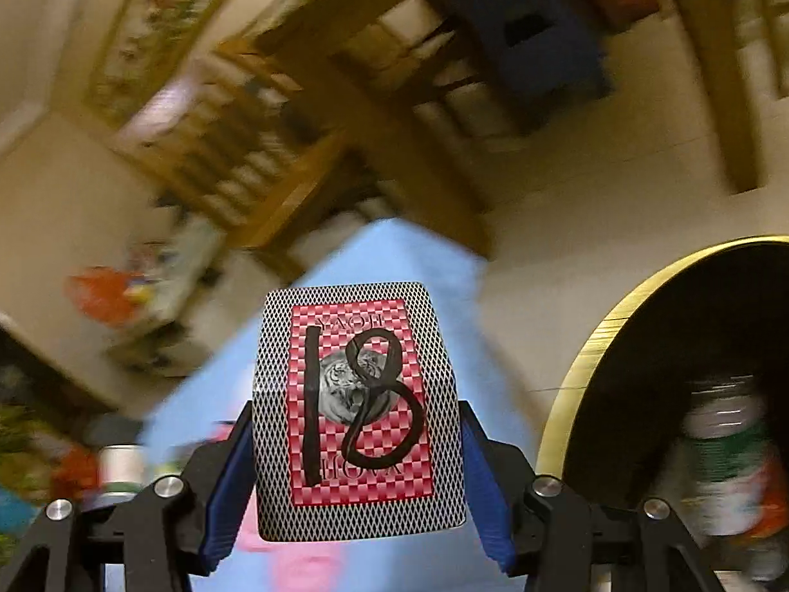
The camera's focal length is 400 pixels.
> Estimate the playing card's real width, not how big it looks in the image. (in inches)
I'd put it at 2.4 inches.
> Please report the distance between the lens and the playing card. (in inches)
4.5 inches from the camera.
